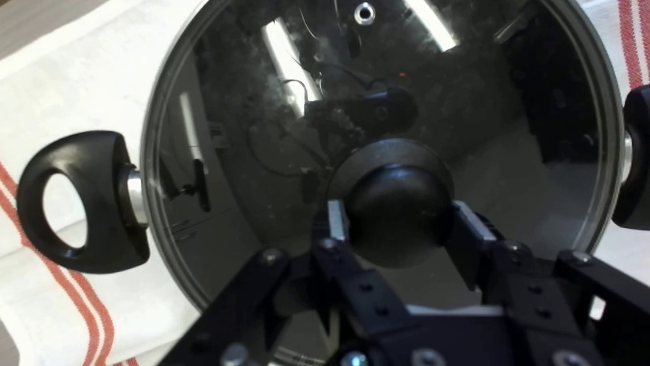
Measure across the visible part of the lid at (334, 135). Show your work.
Physical size ≈ 24.1 cm
Edges: (142, 163), (617, 95)
Apparent size = √((617 - 142)² + (163 - 95)²) = 480 px
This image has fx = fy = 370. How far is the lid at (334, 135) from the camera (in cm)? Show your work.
Distance = focal length × physical size / apparent size = 370 × 24.1 / 480 = 18.6 cm
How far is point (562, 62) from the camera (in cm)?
18.0
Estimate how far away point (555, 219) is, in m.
0.201
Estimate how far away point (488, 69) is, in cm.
17.6
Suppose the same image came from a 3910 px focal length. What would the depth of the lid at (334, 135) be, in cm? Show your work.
Distance = focal length × physical size / apparent size = 3910 × 24.1 / 480 = 196.3 cm
